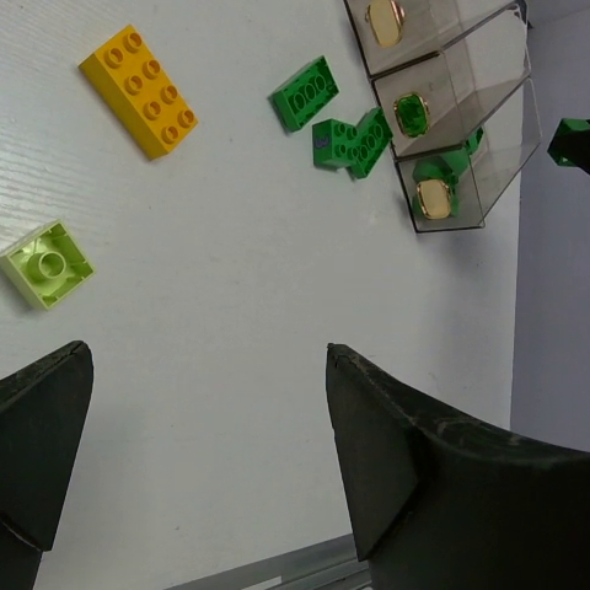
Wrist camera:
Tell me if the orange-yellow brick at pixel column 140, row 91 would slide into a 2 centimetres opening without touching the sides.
no

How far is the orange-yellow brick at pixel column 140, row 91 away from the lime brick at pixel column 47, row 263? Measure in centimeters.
10.7 centimetres

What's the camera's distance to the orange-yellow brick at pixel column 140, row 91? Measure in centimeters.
26.1 centimetres

